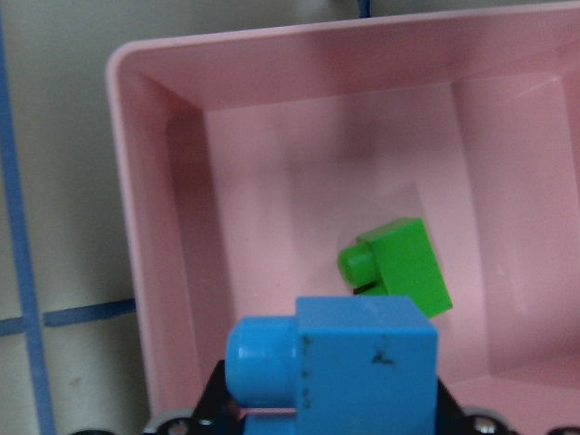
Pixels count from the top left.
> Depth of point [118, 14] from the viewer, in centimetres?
29.0 cm
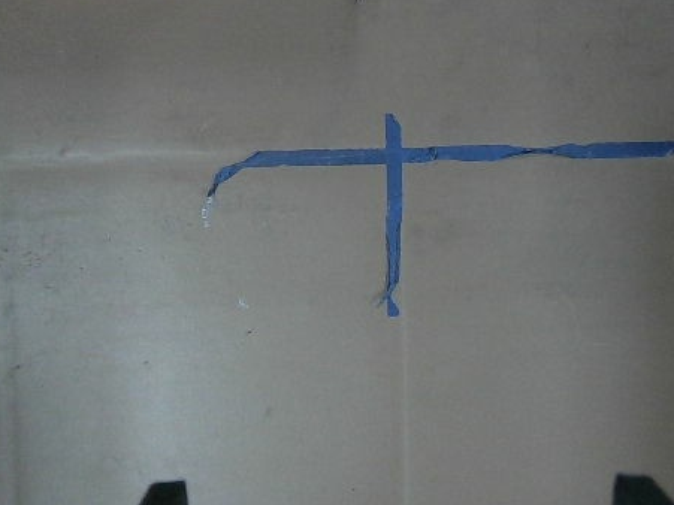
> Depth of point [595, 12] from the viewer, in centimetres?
43.6 cm
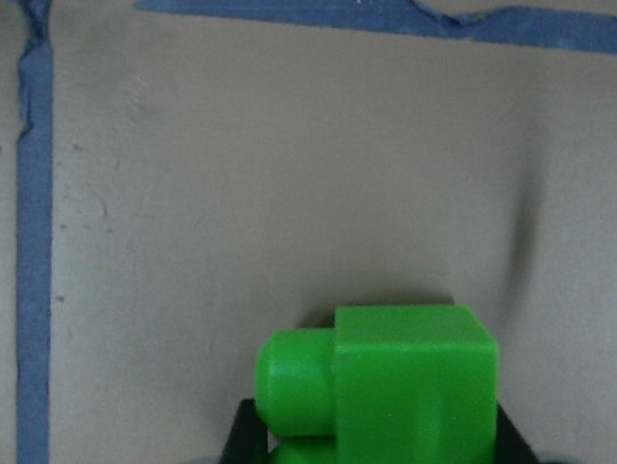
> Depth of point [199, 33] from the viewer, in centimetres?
14.5 cm
